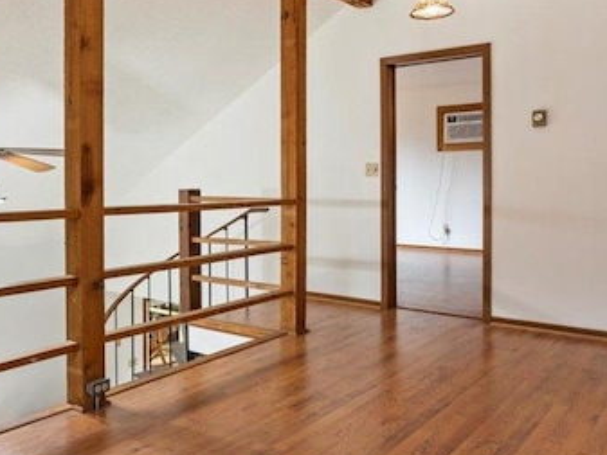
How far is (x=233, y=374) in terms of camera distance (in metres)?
3.48

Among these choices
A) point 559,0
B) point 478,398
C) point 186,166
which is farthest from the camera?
point 186,166

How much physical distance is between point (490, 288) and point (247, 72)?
267 cm

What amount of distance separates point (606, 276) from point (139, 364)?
5.44 m

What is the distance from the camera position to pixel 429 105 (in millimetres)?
8633

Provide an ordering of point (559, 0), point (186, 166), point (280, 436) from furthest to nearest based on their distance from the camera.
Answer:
point (186, 166), point (559, 0), point (280, 436)

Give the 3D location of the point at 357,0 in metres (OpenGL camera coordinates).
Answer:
(0.41, 1.77, -4.91)

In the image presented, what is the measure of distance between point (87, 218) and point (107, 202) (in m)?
4.52

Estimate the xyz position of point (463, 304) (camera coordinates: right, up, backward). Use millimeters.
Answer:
(1251, -594, -5360)

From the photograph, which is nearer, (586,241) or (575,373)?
(575,373)

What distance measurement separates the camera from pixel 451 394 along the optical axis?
329 cm

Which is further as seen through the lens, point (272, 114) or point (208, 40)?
point (272, 114)

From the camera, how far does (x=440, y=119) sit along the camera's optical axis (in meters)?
8.56

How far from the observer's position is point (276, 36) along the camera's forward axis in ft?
17.2

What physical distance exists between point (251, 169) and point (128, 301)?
10.1 feet

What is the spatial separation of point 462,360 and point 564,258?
4.01ft

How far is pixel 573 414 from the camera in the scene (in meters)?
3.10

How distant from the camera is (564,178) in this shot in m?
4.52

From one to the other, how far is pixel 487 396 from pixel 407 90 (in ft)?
19.9

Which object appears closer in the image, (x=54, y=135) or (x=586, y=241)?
(x=586, y=241)

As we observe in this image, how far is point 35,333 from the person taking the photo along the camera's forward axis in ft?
24.2

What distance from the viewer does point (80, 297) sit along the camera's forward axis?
9.15ft

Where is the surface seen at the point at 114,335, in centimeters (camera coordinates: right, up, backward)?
(-89, -50, -299)
